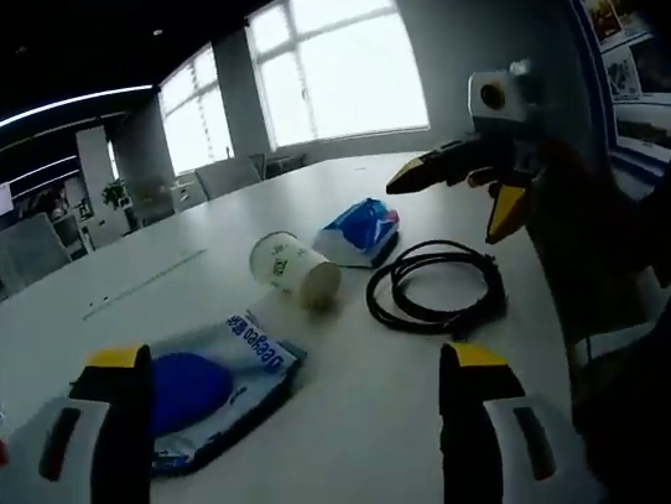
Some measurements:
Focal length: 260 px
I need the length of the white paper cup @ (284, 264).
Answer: Around 100 mm.
